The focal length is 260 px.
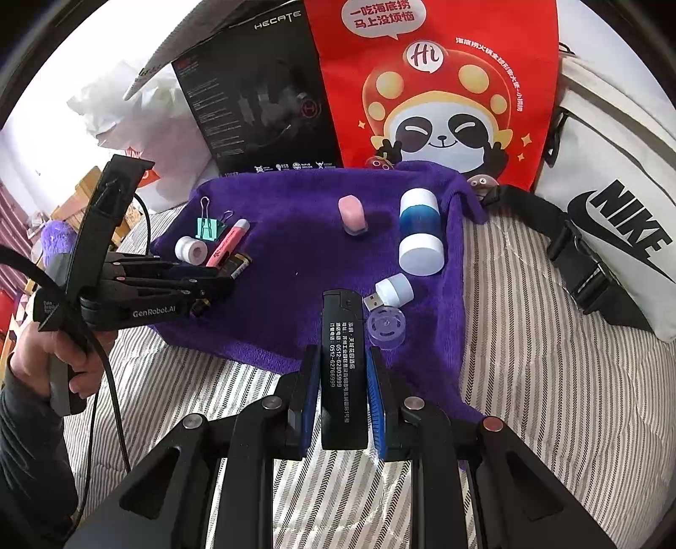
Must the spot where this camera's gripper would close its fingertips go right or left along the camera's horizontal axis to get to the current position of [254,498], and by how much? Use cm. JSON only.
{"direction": "left", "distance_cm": 2.1}

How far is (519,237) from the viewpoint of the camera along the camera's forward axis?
0.711 feet

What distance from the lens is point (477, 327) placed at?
178 millimetres

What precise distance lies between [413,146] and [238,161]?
253 millimetres

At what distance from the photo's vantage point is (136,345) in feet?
0.737

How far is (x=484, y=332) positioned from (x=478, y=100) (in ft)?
0.672

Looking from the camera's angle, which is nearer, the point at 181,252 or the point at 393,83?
the point at 393,83

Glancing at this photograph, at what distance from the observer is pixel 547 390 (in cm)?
13.6

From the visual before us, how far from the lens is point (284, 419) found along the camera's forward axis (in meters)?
0.074

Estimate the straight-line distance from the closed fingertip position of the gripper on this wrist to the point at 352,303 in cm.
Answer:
2.8

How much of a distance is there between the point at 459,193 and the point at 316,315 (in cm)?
16.5

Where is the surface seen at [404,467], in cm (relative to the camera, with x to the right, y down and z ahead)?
(3.9, 11.5, 13.3)

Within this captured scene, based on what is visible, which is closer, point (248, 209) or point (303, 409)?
point (303, 409)

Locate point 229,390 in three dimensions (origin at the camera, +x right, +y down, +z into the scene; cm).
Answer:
(-9.2, 8.3, 18.3)

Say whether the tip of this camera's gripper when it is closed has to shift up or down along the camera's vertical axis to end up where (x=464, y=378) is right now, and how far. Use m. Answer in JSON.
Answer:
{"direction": "down", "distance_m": 0.027}

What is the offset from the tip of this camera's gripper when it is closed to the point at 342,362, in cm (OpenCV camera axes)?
(-0.1, -0.3, -1.5)

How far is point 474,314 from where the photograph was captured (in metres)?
0.184

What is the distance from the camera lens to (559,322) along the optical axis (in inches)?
6.34

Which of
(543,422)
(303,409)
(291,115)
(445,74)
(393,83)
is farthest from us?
(291,115)

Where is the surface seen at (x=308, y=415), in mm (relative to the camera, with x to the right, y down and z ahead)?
(-12, 42, 77)

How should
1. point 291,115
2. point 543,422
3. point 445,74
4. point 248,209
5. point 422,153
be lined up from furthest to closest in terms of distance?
point 248,209 → point 291,115 → point 422,153 → point 445,74 → point 543,422

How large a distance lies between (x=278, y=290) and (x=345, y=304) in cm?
11.1

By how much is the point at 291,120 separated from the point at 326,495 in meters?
0.364

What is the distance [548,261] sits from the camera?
0.194m

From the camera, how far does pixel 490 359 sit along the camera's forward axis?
162 millimetres

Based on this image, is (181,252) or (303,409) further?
(181,252)

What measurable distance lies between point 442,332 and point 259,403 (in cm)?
11.6
